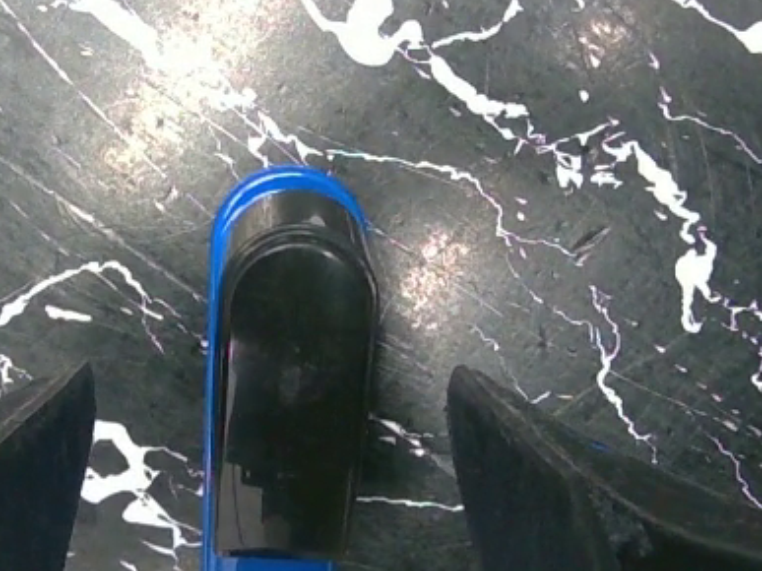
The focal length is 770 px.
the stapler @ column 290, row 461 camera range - 0.136 m
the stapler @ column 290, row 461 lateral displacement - Right by 0.004 m
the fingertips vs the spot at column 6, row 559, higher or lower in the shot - Higher
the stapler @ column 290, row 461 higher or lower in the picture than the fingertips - Lower
